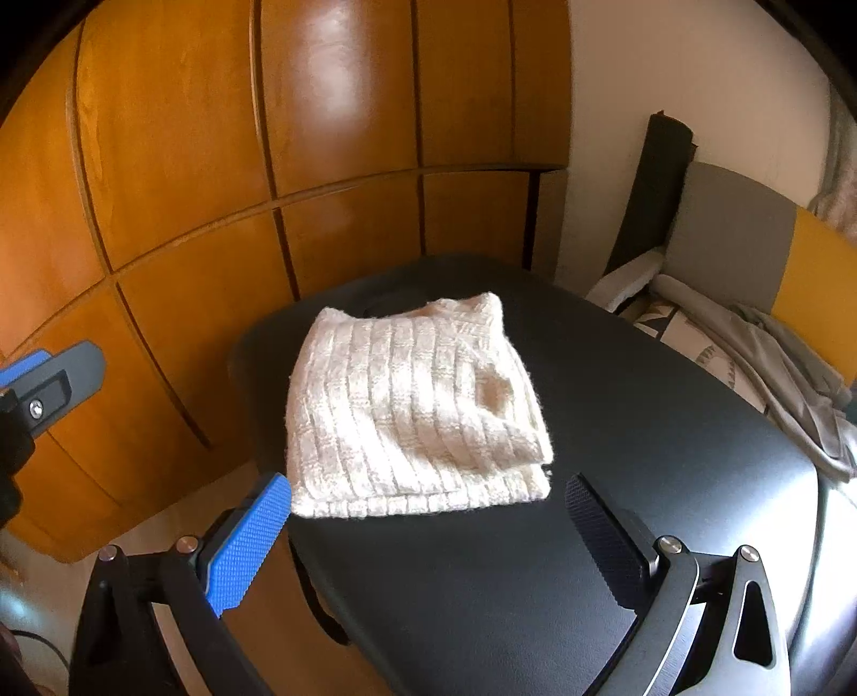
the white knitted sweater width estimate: 24.5 cm
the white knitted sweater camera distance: 29.5 cm
